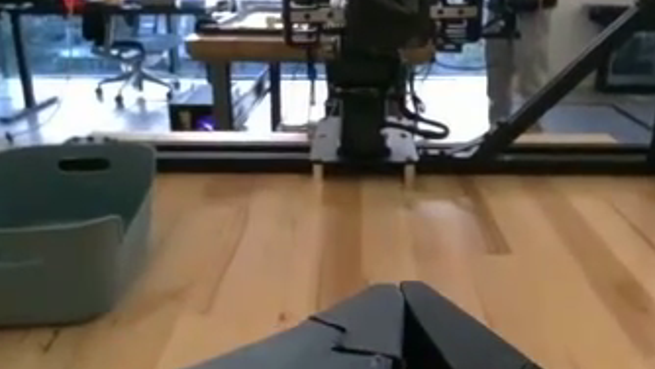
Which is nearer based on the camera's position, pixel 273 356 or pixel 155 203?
pixel 273 356

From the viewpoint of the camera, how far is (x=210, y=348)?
1.378 ft

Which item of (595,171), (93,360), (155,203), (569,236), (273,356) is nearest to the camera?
(273,356)

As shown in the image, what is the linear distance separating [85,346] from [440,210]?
364 mm

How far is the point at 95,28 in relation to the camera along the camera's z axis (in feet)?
14.538

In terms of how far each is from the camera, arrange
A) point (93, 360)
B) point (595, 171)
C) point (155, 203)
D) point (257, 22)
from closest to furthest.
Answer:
point (93, 360)
point (155, 203)
point (595, 171)
point (257, 22)

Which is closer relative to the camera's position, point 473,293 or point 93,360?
point 93,360

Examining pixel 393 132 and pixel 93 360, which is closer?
pixel 93 360

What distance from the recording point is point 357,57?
710 mm

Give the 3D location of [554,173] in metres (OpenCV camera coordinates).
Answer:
(0.270, -0.013, 0.753)

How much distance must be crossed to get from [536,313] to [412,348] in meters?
0.403

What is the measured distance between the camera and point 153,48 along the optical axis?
460.8 cm

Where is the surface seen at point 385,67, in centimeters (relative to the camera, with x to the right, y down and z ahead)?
(6.5, -13.0, 71.4)

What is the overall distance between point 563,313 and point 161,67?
4.564 meters

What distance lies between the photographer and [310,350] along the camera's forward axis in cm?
7.6

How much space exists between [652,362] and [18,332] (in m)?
0.423

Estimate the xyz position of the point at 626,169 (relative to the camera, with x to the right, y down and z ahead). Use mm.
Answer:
(357, -17, 751)

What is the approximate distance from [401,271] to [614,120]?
168.24 inches

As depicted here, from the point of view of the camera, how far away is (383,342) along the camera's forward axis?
8.0 centimetres

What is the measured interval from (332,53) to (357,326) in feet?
2.116

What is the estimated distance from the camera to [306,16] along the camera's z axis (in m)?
0.583

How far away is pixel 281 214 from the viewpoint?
63.6cm

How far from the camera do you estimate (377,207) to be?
65.9 cm
